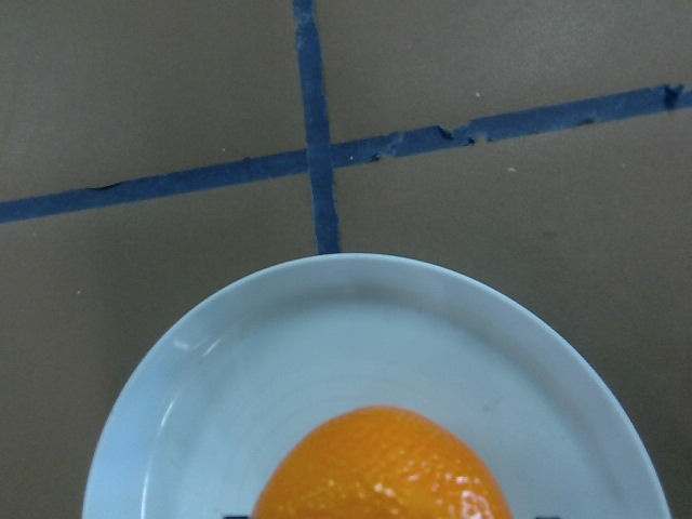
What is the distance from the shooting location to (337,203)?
7.61 inches

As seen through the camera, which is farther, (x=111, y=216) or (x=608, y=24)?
(x=111, y=216)

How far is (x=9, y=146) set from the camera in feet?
0.758

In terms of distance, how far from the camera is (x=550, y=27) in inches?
7.32

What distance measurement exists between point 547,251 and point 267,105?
123mm

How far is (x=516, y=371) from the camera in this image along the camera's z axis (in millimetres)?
166

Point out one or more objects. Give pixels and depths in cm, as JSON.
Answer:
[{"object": "orange", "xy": [378, 467], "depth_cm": 13.4}, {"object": "plate", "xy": [323, 335], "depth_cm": 18.3}]

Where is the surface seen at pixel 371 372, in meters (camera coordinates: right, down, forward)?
(0.009, 0.041, 0.178)

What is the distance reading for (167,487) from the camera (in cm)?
18.8

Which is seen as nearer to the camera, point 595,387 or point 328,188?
point 595,387

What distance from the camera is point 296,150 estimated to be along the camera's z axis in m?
0.200

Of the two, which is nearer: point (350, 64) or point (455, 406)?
point (455, 406)

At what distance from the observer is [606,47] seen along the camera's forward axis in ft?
0.593

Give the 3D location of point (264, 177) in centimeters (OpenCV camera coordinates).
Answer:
(-3.3, -3.2, 20.1)

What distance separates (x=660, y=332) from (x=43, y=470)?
0.782 ft

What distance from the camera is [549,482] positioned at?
16.1 centimetres

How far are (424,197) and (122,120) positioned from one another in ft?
0.449

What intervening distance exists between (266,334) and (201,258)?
0.043 m
